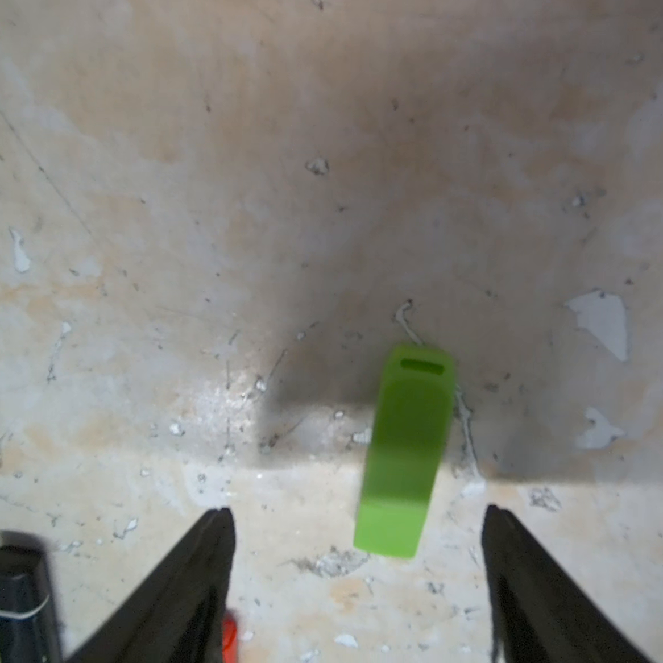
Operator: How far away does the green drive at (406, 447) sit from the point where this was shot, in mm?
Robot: 93 mm.
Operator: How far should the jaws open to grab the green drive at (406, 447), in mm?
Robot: About 18 mm, judging by the image.
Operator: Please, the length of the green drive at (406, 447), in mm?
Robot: My estimate is 52 mm.
